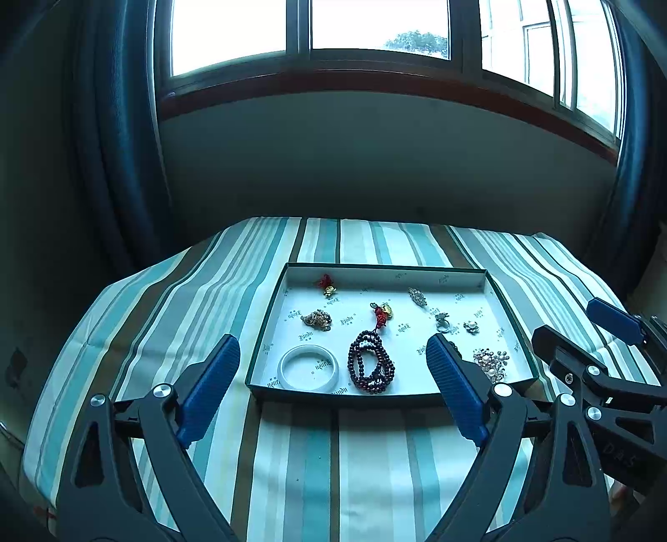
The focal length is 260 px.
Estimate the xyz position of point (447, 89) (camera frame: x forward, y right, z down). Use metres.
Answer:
(0.575, 0.344, -0.543)

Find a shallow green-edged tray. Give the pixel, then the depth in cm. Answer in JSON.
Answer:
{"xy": [255, 377], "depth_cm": 25.0}

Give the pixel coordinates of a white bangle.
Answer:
(307,368)

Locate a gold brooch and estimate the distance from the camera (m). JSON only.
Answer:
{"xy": [317, 320], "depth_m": 0.330}

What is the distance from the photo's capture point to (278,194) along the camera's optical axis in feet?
2.65

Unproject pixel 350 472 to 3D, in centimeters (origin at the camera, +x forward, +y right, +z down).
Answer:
(18.3, 1.6, 18.7)

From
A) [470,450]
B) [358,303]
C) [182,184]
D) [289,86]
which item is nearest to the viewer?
[470,450]

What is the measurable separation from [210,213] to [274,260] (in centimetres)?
53.1

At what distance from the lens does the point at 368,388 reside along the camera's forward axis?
0.25m

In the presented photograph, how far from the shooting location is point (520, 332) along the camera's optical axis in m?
0.26

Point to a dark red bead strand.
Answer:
(371, 362)

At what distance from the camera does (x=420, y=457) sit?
189mm

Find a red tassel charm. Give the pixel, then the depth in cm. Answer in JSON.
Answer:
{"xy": [382, 313], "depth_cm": 33.4}

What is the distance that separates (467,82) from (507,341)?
763 millimetres

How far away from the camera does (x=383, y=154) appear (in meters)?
0.72

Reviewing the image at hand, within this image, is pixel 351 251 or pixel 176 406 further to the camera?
pixel 351 251

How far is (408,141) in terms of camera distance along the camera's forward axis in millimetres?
690

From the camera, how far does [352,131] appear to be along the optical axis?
2.242 feet

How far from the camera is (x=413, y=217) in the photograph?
33.05 inches

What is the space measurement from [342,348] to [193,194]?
0.81 m

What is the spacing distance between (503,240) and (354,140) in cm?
50.8

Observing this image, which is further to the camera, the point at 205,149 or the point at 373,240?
the point at 205,149
